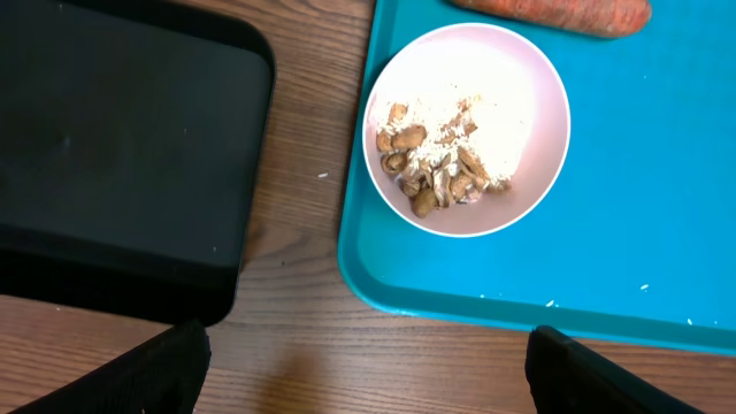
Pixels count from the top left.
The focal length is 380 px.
shift to point the gripper at the black tray at (139, 78) ... Left by 146 mm, up by 42 mm.
the teal tray at (619, 248) sideways correction ... Right by 192 mm.
the teal tray at (619, 248) depth value ... 285 mm.
the black tray at (139, 78) forward separation from the gripper tips along the gripper's pointing direction ... 176 mm.
